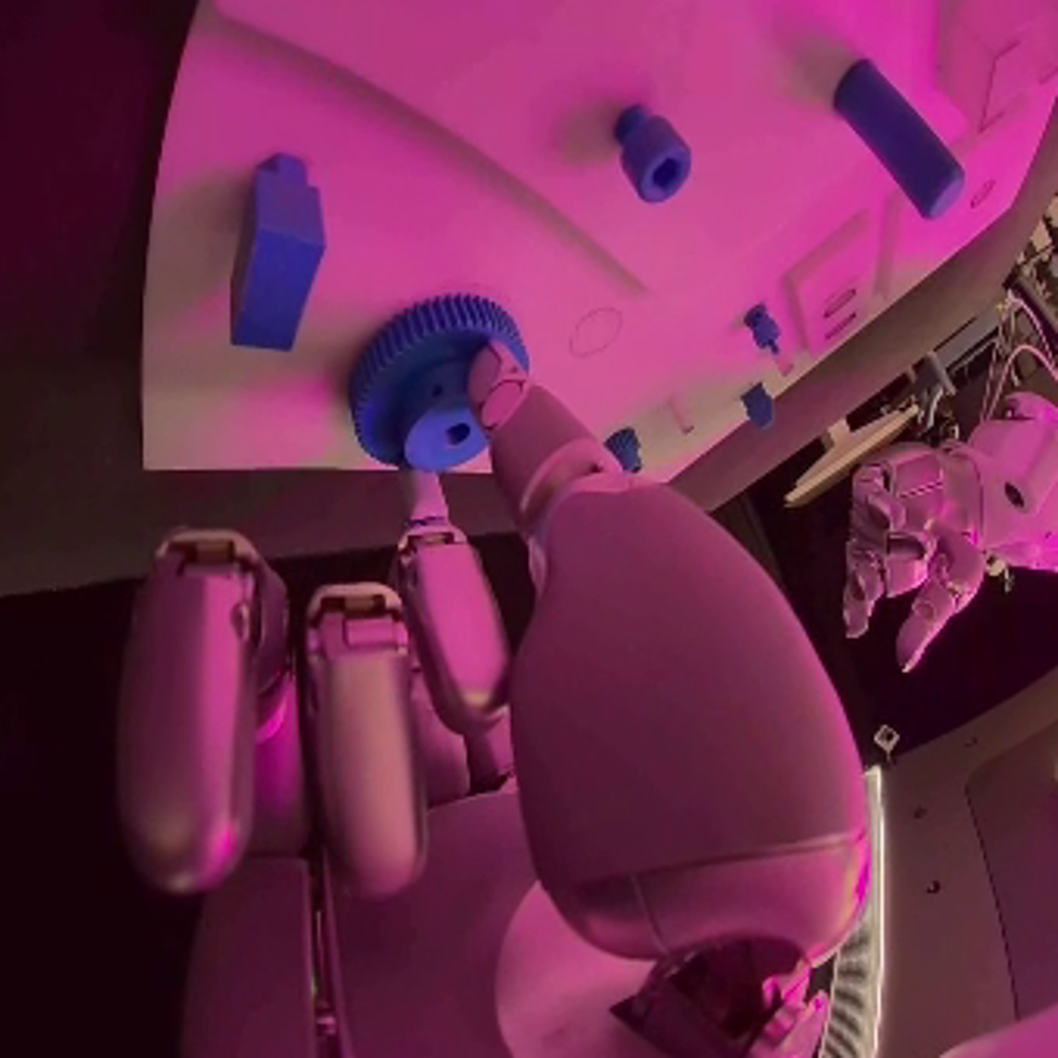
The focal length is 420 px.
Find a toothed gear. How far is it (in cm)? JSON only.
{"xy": [437, 387], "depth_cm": 11.1}
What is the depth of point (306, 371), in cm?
10.6
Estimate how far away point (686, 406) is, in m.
0.249
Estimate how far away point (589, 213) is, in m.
0.088
